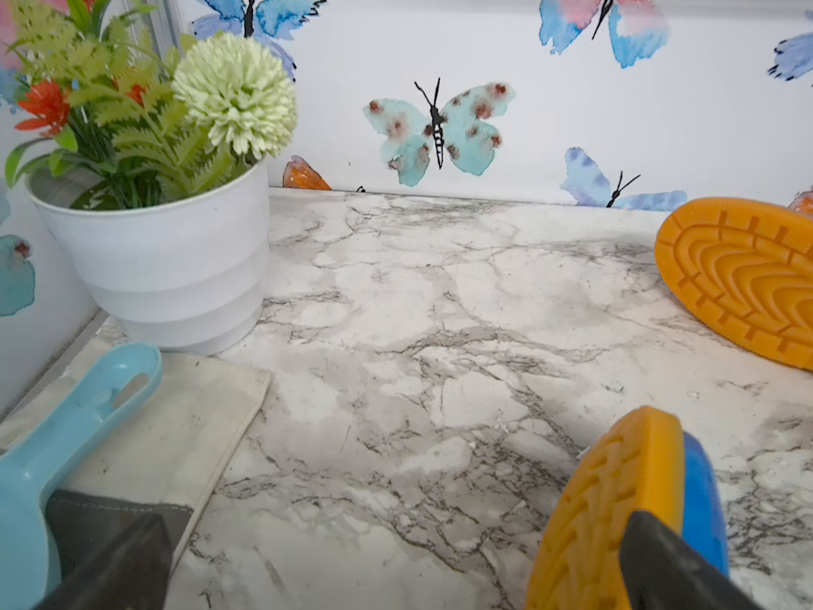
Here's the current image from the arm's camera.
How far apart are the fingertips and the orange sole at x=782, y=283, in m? roughly 0.307 meters
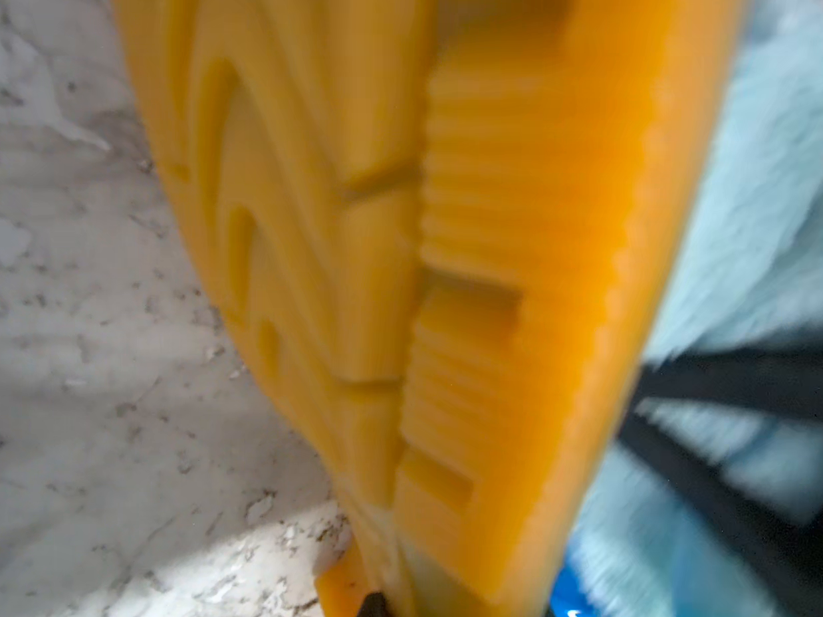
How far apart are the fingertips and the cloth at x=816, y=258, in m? roughly 0.099 meters
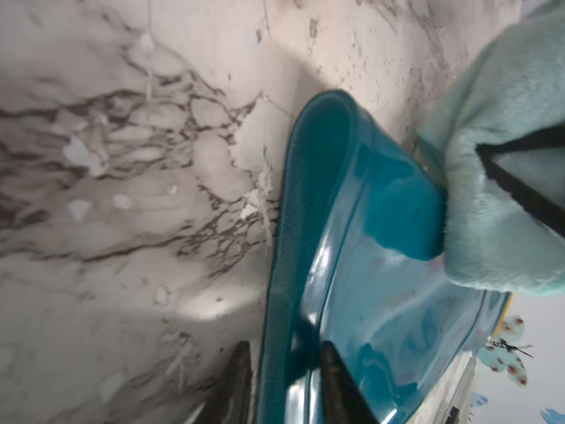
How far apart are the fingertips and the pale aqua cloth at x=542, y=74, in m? roughly 0.173 meters
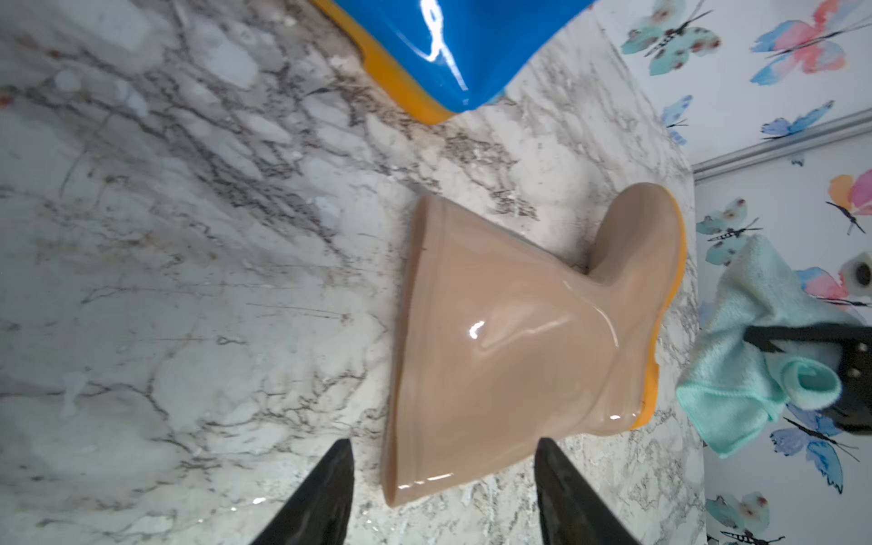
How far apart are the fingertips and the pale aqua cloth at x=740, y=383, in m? roughly 0.313 meters
